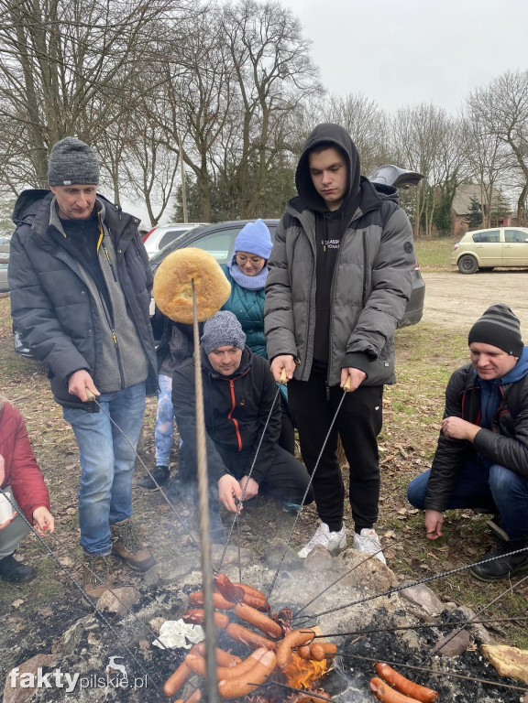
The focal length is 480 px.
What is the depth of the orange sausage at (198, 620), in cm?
192.3
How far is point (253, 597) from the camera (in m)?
2.06
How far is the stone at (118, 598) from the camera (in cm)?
220.5
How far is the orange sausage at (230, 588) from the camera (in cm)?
198.9
